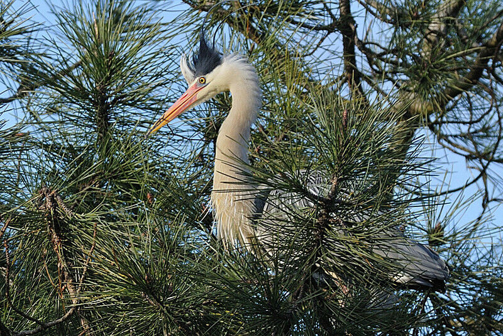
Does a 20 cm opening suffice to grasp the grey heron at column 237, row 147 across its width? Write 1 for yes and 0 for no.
0
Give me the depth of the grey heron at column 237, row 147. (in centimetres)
170 cm from the camera.
